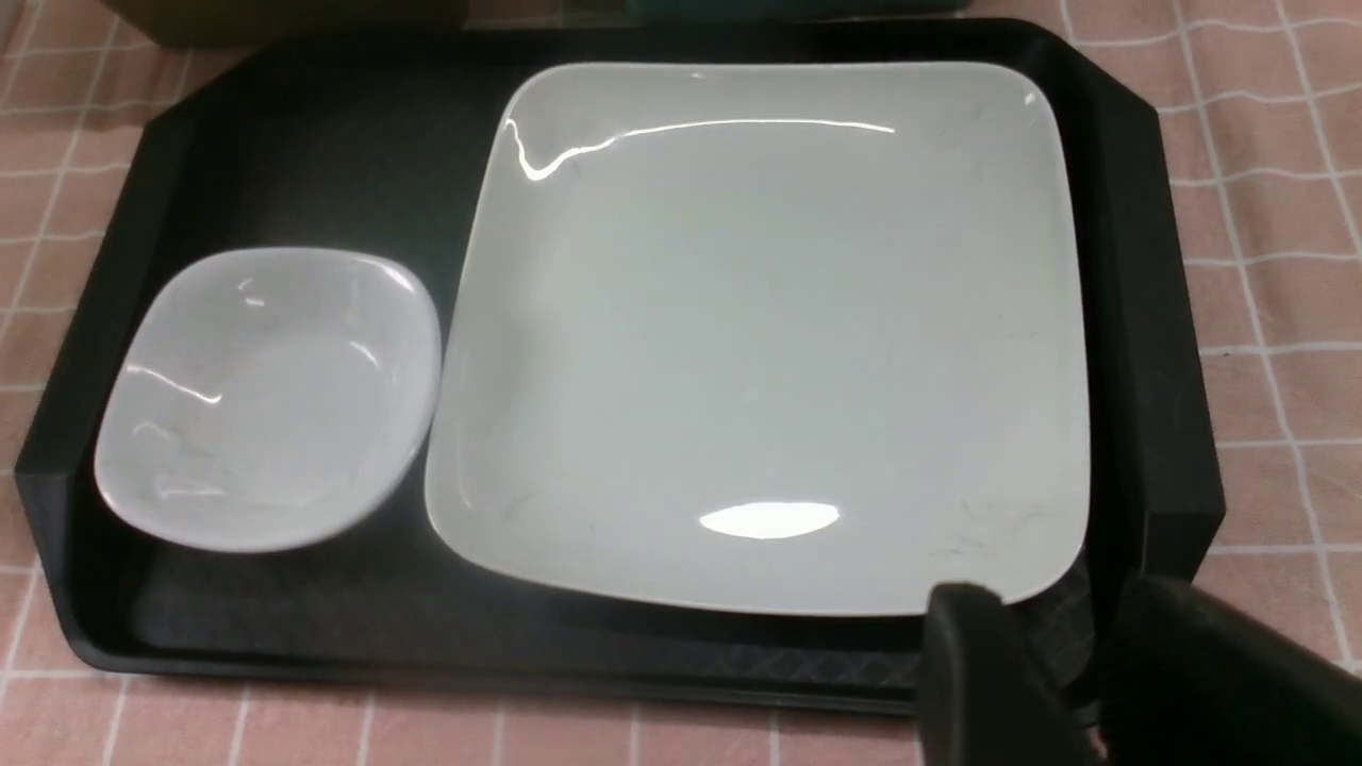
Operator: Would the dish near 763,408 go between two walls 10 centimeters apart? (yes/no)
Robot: No.
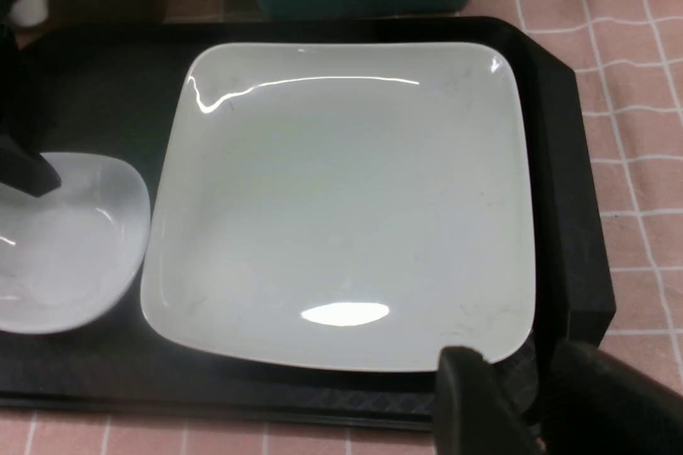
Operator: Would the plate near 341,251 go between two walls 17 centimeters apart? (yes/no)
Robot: No.
